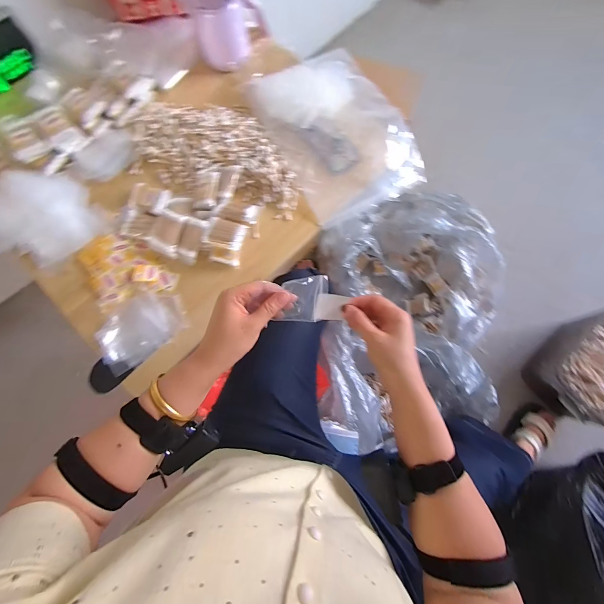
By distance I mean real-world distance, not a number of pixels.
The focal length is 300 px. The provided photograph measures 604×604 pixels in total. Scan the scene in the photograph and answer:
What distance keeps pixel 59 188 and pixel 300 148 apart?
50.5 cm

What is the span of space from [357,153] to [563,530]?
3.345ft

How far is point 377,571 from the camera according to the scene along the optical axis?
225 mm

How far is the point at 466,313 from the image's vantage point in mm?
989

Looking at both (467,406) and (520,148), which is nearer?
(467,406)

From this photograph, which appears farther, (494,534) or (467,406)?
(467,406)

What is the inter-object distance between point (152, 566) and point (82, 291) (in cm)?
56.7

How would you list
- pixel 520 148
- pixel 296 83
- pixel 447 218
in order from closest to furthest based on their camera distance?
1. pixel 296 83
2. pixel 447 218
3. pixel 520 148

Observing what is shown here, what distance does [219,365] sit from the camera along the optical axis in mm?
337

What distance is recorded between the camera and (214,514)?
8.83 inches

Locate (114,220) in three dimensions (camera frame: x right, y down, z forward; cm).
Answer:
(-39.2, -17.1, 62.7)

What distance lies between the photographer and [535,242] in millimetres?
1250

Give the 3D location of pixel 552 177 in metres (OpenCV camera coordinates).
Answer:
(0.995, -0.492, 1.190)

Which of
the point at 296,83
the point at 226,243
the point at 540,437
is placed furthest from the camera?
the point at 540,437

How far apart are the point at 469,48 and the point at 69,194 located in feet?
5.66

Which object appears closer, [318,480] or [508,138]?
[318,480]

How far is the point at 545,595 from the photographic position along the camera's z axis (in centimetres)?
71.7

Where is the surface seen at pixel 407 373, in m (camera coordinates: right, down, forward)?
(0.120, 0.081, 0.339)

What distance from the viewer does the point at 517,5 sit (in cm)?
148.4

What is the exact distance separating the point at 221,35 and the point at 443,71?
128.2 cm

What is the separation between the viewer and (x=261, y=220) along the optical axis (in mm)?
625

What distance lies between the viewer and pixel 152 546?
199 mm

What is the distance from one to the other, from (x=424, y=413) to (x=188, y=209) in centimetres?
57.4
